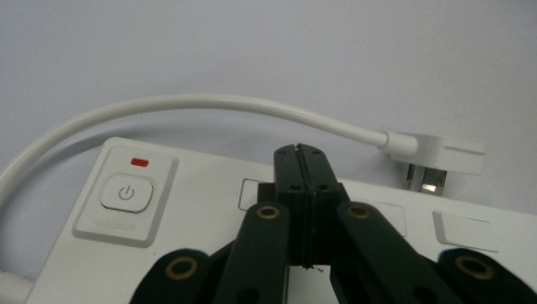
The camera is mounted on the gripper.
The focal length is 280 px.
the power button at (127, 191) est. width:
2 cm
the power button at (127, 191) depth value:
11 cm
